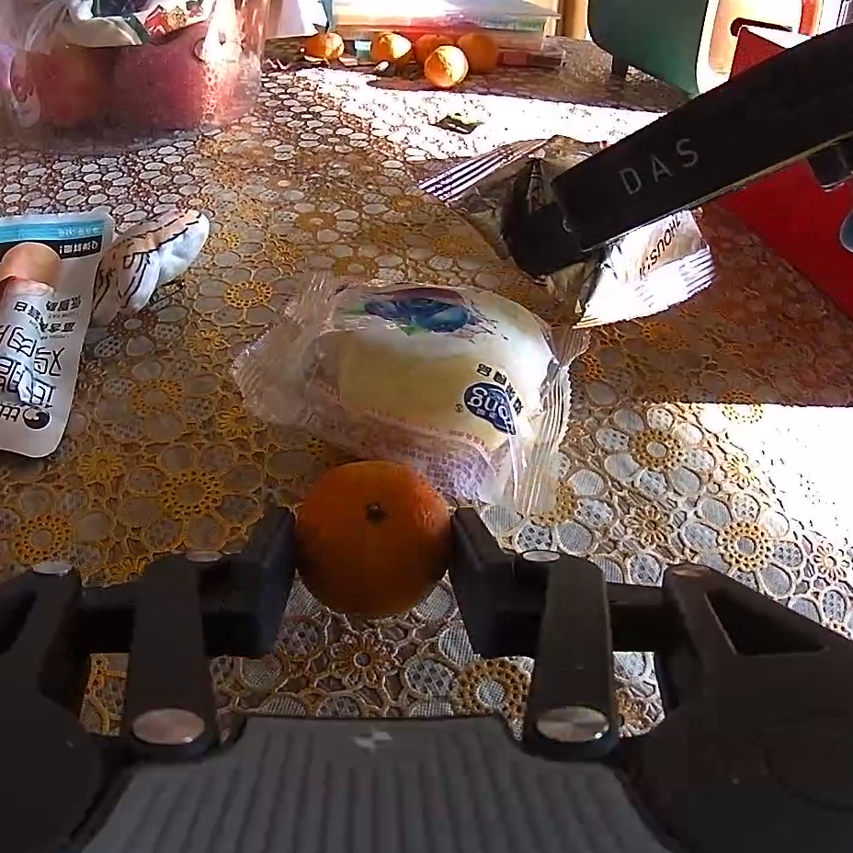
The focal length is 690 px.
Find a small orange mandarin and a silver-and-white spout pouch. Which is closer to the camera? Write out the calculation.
Small orange mandarin: at (372, 537), depth ≈ 13.1 cm
Silver-and-white spout pouch: at (10, 354), depth ≈ 21.7 cm
Depths: 13.1 < 21.7
Answer: small orange mandarin
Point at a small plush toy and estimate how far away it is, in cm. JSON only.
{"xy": [153, 260], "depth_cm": 24.3}
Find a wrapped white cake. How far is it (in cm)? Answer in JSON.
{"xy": [424, 381], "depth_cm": 18.1}
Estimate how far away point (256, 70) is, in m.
0.436
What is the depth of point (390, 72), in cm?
51.3
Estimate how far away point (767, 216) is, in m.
0.330
